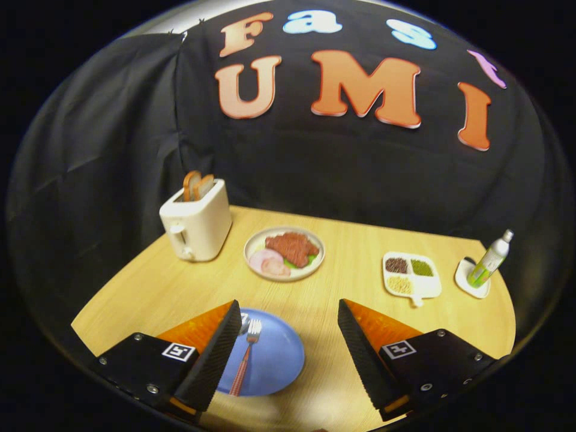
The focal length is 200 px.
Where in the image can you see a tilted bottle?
(490,259)

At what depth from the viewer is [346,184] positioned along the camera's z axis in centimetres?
66.2

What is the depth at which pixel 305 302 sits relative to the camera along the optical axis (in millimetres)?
360

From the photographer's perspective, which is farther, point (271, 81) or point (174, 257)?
point (271, 81)

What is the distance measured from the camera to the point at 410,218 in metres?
0.628

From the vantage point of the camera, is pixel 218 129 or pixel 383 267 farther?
pixel 218 129

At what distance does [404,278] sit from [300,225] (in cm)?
37.4

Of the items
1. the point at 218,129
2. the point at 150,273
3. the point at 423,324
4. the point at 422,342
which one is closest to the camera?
the point at 422,342

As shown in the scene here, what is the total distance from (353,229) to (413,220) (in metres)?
0.256

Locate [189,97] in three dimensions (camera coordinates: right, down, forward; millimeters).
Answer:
(-432, -606, 631)

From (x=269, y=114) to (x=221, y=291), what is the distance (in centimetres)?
65.7

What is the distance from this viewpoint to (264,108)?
610 millimetres

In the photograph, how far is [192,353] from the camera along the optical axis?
60 millimetres

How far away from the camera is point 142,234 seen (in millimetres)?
839

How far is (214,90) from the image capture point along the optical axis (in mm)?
617

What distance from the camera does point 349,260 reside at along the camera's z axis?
0.477 metres

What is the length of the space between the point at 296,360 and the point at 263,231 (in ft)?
1.296

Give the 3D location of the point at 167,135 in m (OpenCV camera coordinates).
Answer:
(-0.547, -0.425, 0.703)
